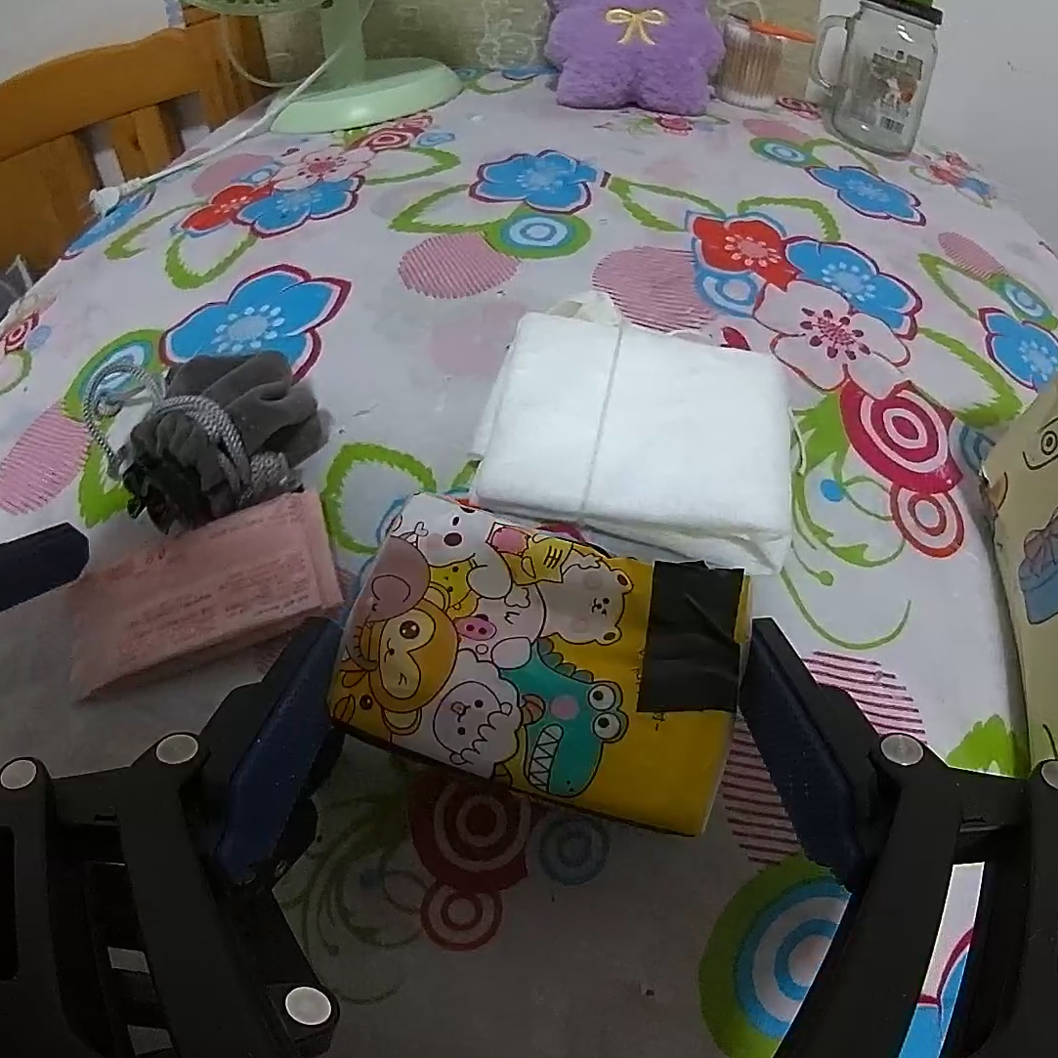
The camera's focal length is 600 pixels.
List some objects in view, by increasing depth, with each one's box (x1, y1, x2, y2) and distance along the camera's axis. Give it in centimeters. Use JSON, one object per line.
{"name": "pink packet", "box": [68, 492, 342, 698], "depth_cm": 14.4}
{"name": "white folded cloth", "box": [472, 314, 793, 574], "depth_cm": 15.5}
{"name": "cotton swab container", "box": [716, 17, 814, 108], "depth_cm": 40.6}

